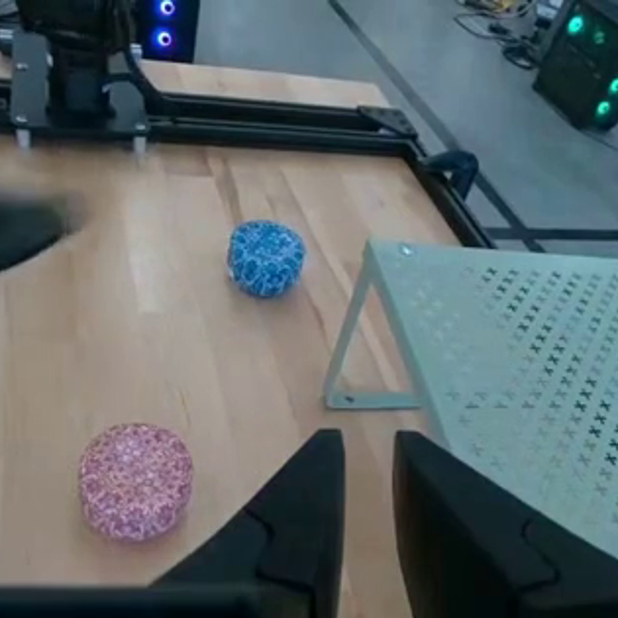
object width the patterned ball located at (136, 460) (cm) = 5.9
